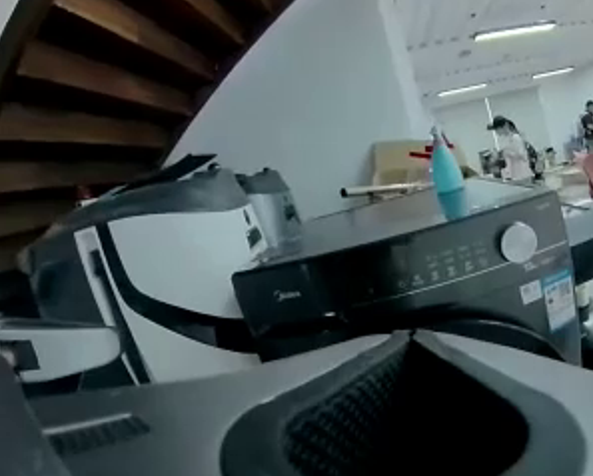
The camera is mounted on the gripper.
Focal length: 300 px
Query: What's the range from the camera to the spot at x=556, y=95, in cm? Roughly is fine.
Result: About 396cm.
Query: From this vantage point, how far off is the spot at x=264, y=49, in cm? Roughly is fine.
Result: About 178cm from the camera.
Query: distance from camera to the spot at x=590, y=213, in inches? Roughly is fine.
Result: 33in, roughly.
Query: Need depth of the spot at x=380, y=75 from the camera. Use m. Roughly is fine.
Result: Depth: 1.72m.
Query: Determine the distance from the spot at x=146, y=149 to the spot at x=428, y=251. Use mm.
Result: They're about 1964mm apart.
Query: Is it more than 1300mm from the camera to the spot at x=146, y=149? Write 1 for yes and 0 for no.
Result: 1
